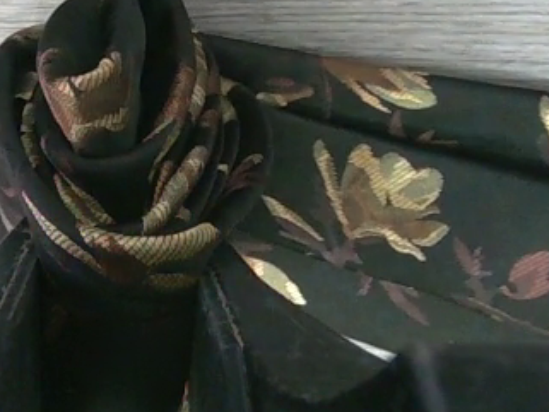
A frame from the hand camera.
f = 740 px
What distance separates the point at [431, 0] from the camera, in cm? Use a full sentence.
The distance from the camera to the point at [431, 0] is 15.8 cm.

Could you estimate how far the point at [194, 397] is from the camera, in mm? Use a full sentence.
Measured from the camera, the point at [194, 397] is 118 mm away.

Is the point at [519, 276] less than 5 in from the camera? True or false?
false

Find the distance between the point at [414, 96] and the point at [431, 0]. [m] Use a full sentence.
As the crow flies, the point at [414, 96] to the point at [431, 0] is 0.020 m.

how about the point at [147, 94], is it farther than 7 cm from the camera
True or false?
true

